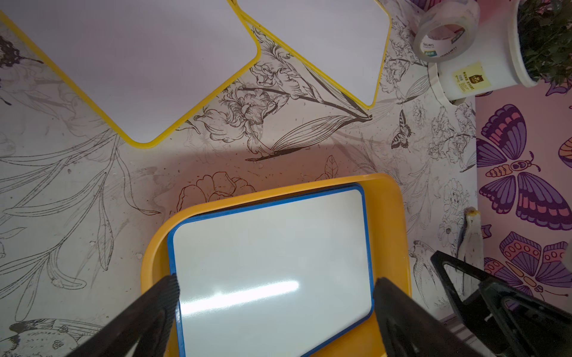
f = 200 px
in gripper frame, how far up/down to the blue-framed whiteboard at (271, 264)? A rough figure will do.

0.13 metres down.

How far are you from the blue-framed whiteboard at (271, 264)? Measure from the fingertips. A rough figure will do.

0.18 metres.

